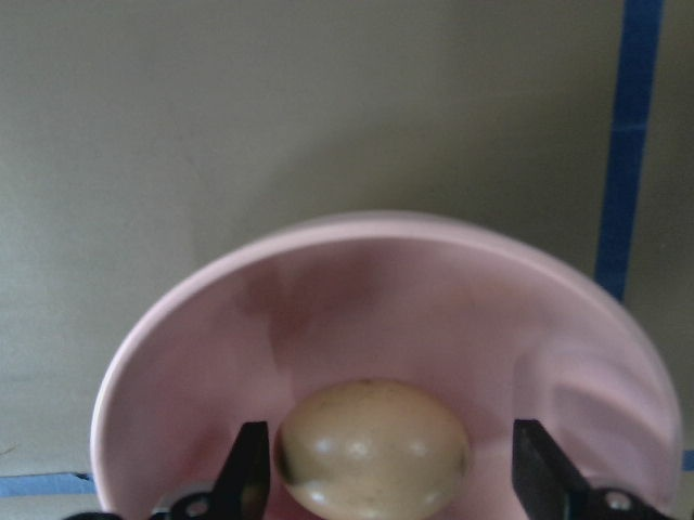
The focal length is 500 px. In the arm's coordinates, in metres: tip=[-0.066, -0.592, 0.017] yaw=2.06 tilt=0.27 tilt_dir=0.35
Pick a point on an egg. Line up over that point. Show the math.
Egg: at (374, 446)
Spot straight below the gripper: (388, 441)
Offset right in the picture ≈ -0.005 m
Offset up in the picture ≈ 0.014 m
Picture right, in the arm's axes = (cos(yaw), sin(yaw)) = (cos(2.06), sin(2.06)) = (-0.470, 0.883)
Picture up, in the arm's axes = (-sin(yaw), cos(yaw)) = (-0.883, -0.470)
Move = offset right × picture right + offset up × picture up = -0.005 × (-0.470, 0.883) + 0.014 × (-0.883, -0.470) = (-0.010, -0.011) m
Target = tip + move = (-0.066, -0.592) + (-0.010, -0.011) = (-0.076, -0.603) m
Distance to move = √((-0.010)² + (-0.011)²) = 0.015 m
Lined up to begin with (within 0.02 m)? 0.015 < 0.02, so yes
